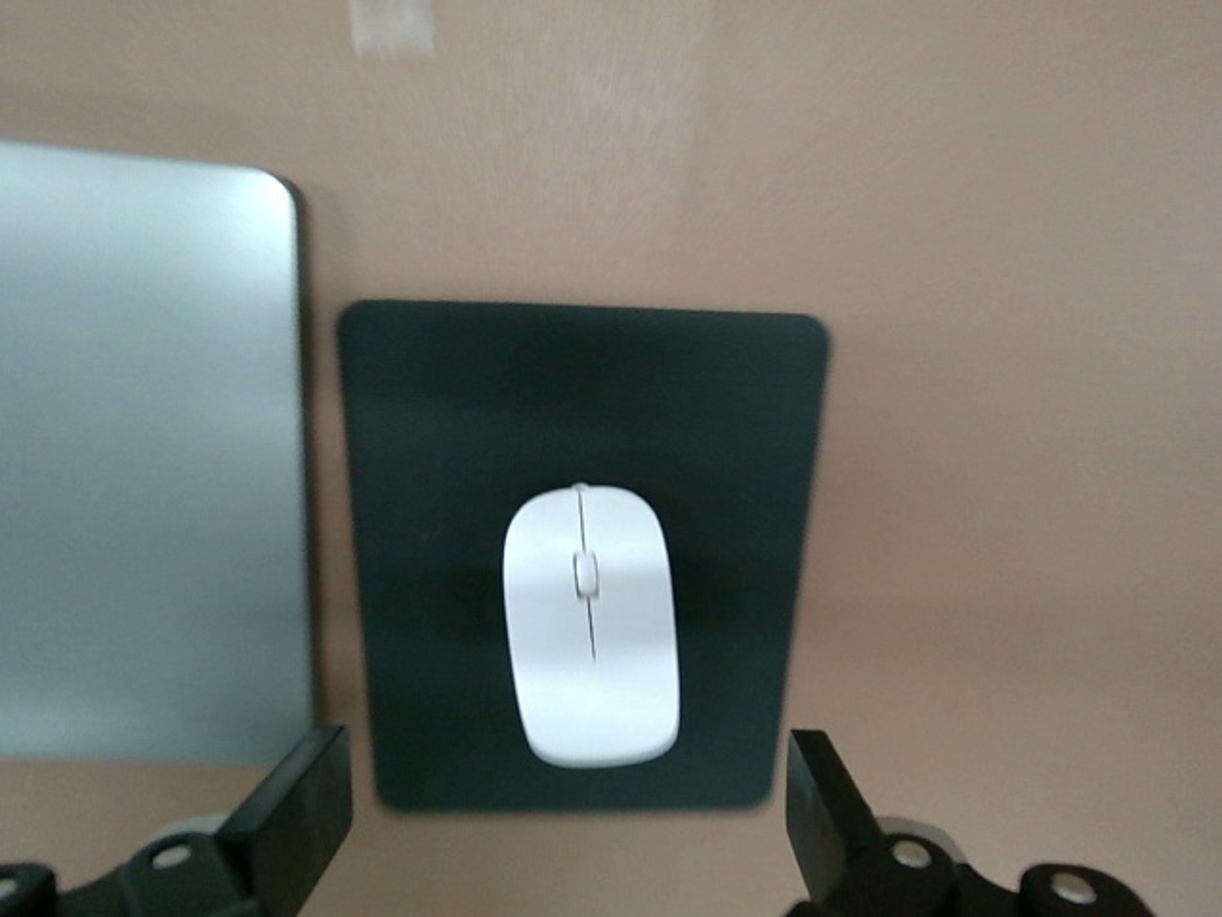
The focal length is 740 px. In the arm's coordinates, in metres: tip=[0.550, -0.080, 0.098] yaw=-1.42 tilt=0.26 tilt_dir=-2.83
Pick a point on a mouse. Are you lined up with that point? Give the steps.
Mouse: pixel (589, 623)
Going straight down, the gripper lands at: (574, 569)
Offset right in the picture ≈ 0.004 m
Offset up in the picture ≈ -0.018 m
Picture right, in the arm's axes = (cos(yaw), sin(yaw)) = (cos(-1.42), sin(-1.42)) = (0.150, -0.989)
Picture up, in the arm's axes = (-sin(yaw), cos(yaw)) = (0.989, 0.150)
Move = offset right × picture right + offset up × picture up = 0.004 × (0.150, -0.989) + (-0.018) × (0.989, 0.150) = (-0.017, -0.007) m
New position = tip + move = (0.550, -0.080) + (-0.017, -0.007) = (0.533, -0.087) m
Length of the move = √((-0.017)² + (-0.007)²) = 0.018 m
Lined up (within 0.02 m)? 0.018 < 0.02, so yes
